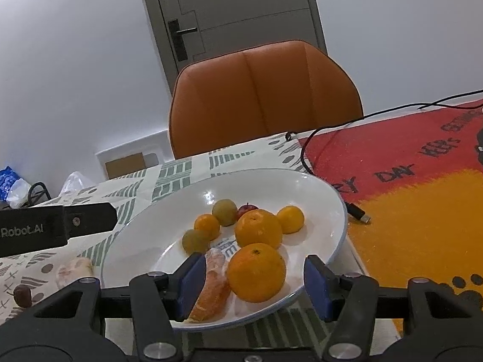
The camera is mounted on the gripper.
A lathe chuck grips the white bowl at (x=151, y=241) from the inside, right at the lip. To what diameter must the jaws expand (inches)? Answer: 7.4 inches
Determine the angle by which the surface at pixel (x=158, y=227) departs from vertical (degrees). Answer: 50°
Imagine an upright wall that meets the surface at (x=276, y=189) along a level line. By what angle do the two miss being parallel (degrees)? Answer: 50°
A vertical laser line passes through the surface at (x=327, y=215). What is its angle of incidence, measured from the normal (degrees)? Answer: 45°
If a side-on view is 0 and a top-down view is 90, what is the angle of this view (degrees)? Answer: 24°
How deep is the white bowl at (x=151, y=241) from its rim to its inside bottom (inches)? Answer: 1.4 inches
